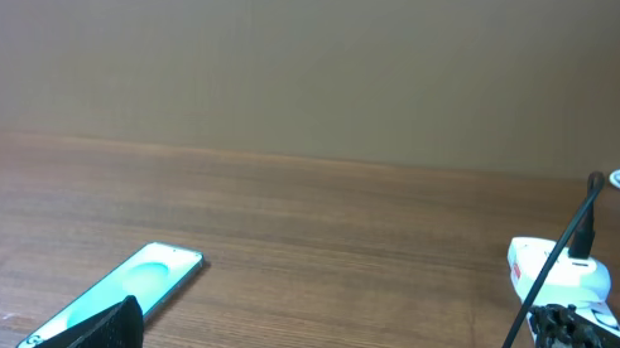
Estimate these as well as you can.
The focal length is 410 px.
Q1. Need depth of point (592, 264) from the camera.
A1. 0.311 m

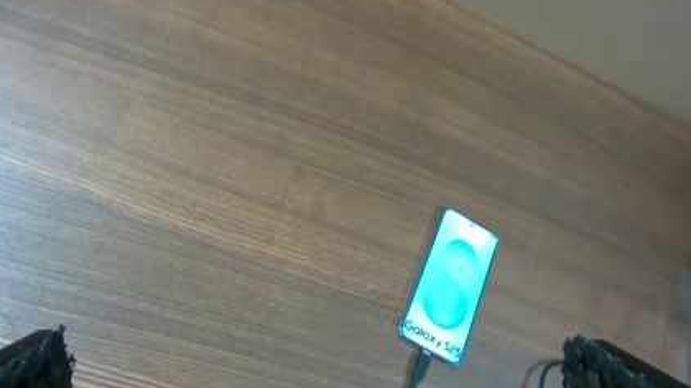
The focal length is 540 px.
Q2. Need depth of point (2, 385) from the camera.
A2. 0.076 m

